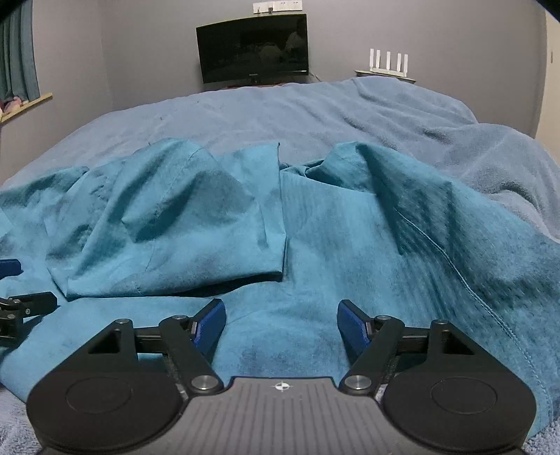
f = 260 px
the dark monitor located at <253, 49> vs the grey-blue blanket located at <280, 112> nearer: The grey-blue blanket.
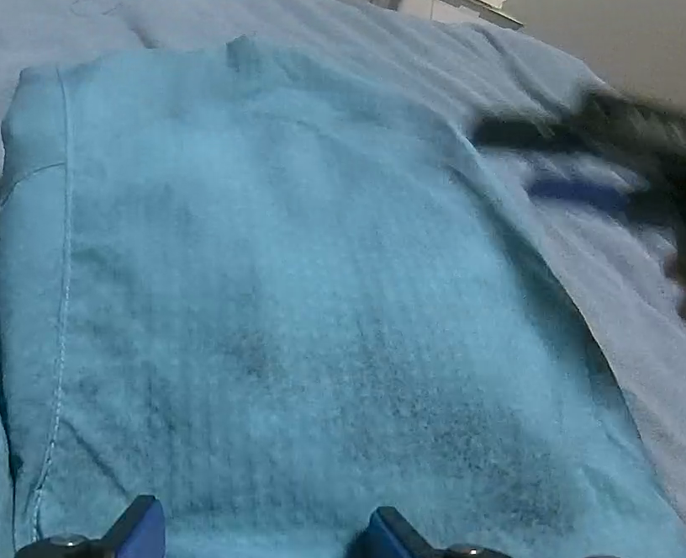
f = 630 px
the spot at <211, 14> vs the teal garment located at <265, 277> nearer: The teal garment located at <265, 277>.
